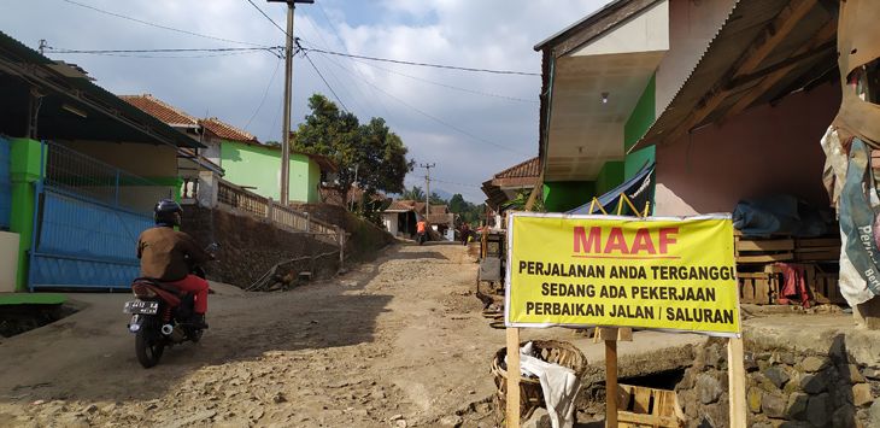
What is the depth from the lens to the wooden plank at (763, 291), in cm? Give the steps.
Edges: (762, 278), (762, 304)
True size parallel to the image plane ~ 29.7 cm
Apparent size = 304 - 278 = 26 px
Focal length ~ 580 px
Distance = focal length * true size / apparent size = 580 * 29.7 / 26 = 662.5 cm
